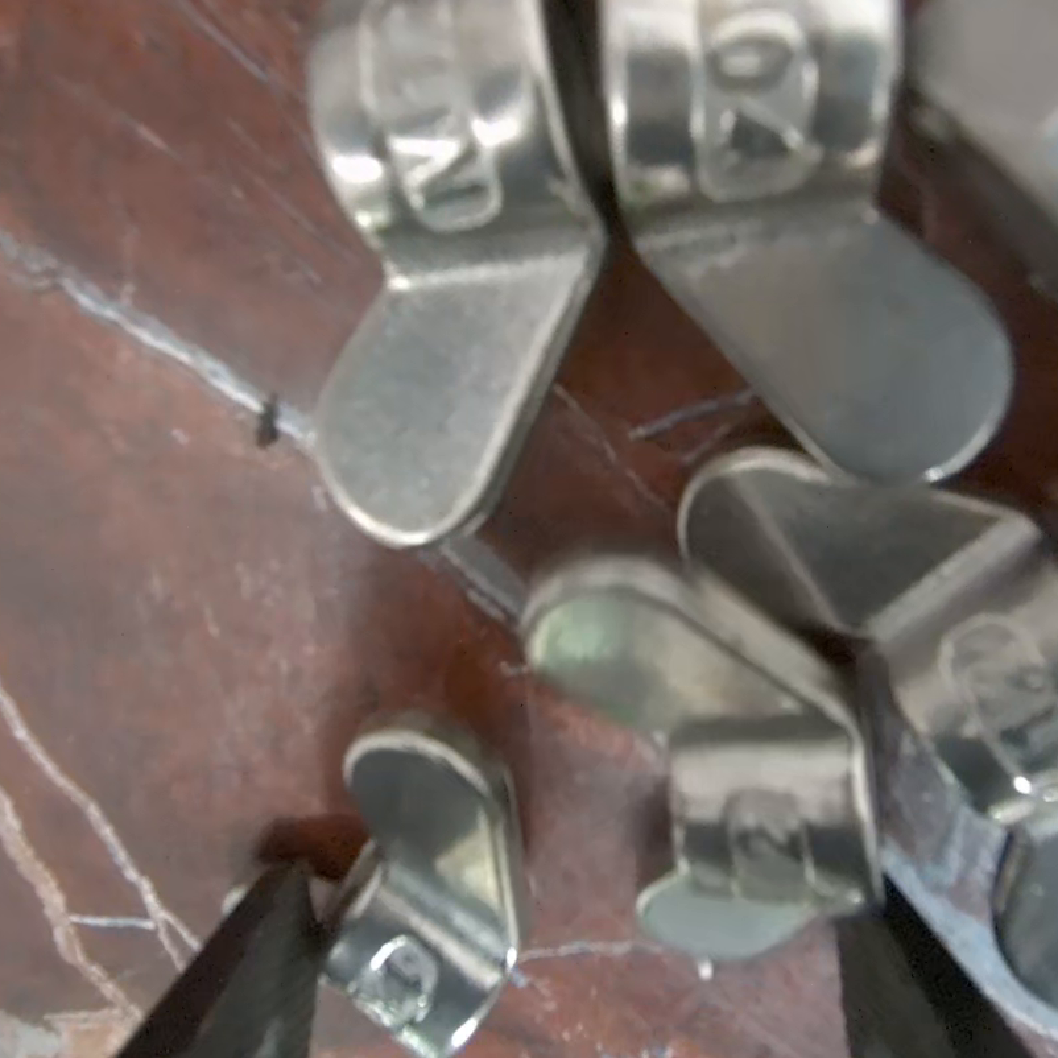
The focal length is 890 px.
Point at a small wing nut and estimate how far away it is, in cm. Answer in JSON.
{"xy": [430, 906], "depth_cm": 9.5}
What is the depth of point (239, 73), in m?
0.072
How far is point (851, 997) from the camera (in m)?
0.090
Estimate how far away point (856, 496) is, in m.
0.072
